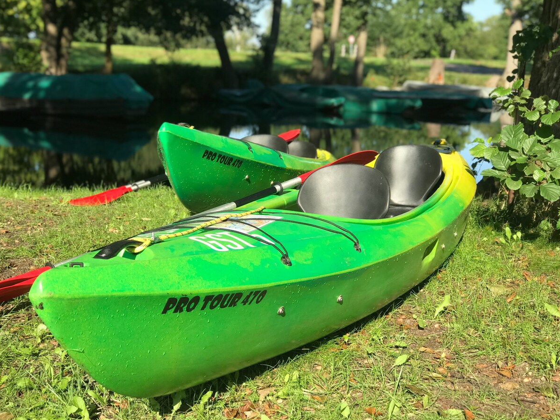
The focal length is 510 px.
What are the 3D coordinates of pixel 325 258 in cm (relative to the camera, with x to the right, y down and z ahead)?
(25, 27, 284)

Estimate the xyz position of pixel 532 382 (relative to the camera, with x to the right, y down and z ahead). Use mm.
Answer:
(1462, 1002, 2941)

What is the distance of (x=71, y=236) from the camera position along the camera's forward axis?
4431mm

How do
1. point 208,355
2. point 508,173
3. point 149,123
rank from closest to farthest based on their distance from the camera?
point 208,355, point 508,173, point 149,123

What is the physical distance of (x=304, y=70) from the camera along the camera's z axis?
31.3 m

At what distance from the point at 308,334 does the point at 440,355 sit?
0.91 meters

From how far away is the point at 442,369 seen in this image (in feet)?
10.0

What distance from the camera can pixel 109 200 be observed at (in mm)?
5670

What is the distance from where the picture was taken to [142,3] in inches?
850

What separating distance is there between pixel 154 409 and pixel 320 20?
22.8 meters

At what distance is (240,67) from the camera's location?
29.5 meters

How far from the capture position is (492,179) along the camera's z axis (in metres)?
6.17

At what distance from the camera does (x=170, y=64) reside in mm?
24890

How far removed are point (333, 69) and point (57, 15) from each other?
19.5 meters

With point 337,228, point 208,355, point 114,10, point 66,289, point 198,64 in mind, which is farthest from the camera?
point 198,64

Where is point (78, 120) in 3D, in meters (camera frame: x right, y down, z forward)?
(-7.23, -3.21, 18.20)

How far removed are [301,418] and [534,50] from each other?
12.8 feet

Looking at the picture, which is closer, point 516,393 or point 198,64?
point 516,393

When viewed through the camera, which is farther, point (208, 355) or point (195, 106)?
point (195, 106)

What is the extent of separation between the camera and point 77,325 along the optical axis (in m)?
2.10

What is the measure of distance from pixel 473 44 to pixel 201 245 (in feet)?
218

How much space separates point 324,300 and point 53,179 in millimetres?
8268

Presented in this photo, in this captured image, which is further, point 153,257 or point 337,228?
point 337,228
